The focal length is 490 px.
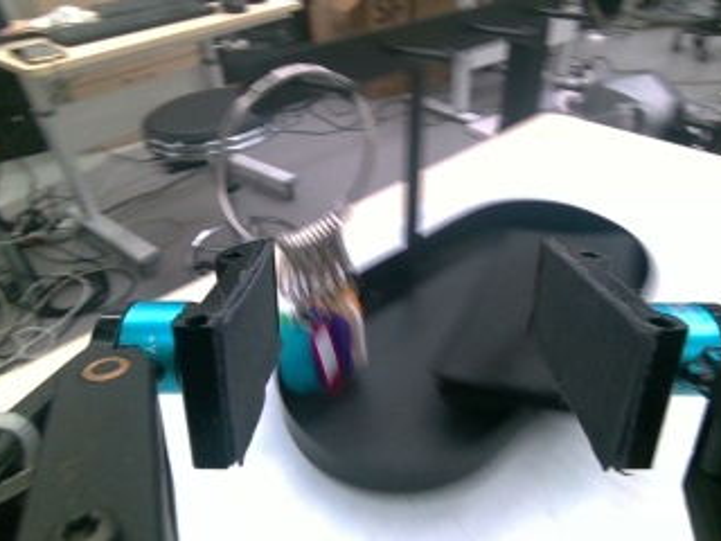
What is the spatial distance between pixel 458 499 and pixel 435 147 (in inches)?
76.39

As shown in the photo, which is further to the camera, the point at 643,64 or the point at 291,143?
the point at 643,64

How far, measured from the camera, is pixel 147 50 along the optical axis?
3.840 feet

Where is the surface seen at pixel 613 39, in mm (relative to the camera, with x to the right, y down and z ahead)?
(1705, -1553, 3246)

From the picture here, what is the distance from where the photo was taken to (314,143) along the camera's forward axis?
2148mm

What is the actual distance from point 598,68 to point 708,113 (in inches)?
25.85

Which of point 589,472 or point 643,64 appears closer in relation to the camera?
point 589,472

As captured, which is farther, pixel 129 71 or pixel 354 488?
pixel 129 71

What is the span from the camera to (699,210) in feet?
1.488

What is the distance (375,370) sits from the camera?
31.9 centimetres

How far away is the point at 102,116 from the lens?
1.540 meters

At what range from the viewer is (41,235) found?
1.598 metres

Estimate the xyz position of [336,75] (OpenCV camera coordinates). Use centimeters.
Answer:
(-1.1, -9.3, 23.3)

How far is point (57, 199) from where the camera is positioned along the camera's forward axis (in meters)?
1.798

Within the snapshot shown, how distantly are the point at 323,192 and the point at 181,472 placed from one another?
157.0 cm

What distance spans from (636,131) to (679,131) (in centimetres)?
15.7

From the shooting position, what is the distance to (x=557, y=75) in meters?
2.547
